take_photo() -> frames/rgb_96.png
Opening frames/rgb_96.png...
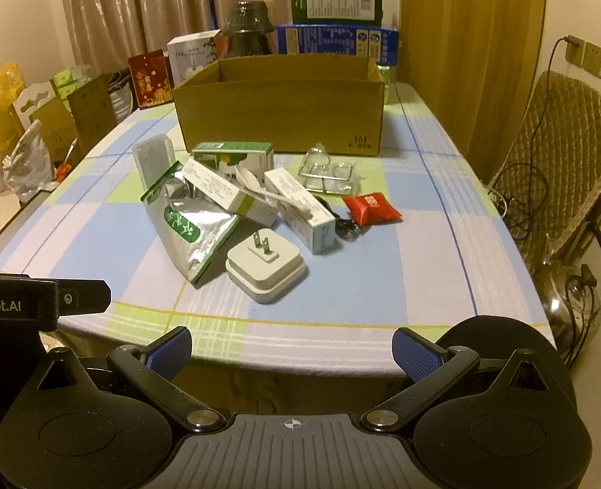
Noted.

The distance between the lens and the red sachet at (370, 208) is 35.0 cm.
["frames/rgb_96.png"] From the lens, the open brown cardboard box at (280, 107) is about 43.9 cm away.
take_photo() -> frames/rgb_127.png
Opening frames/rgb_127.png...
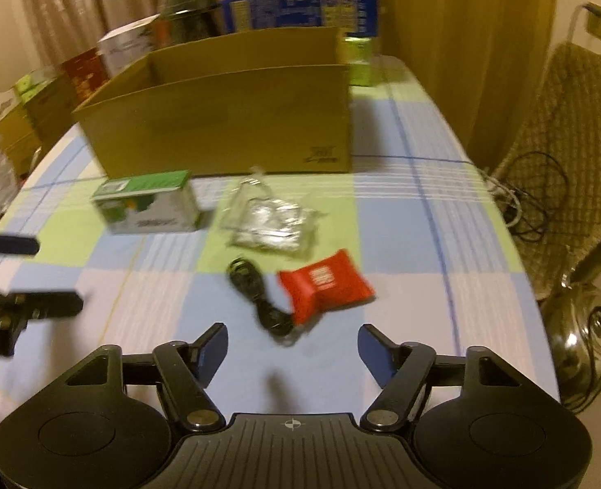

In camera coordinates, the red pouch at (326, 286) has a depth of 22.1 cm.
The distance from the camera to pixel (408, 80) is 52.9 cm.
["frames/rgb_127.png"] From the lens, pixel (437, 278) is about 24.3 cm away.
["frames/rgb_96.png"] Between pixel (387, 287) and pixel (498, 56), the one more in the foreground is pixel (387, 287).
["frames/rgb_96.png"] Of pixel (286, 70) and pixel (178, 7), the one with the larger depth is pixel (178, 7).
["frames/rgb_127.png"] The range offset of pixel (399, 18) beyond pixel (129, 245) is 26.4 cm.
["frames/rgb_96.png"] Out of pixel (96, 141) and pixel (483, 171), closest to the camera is pixel (483, 171).
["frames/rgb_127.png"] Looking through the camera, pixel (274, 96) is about 27.2 cm away.
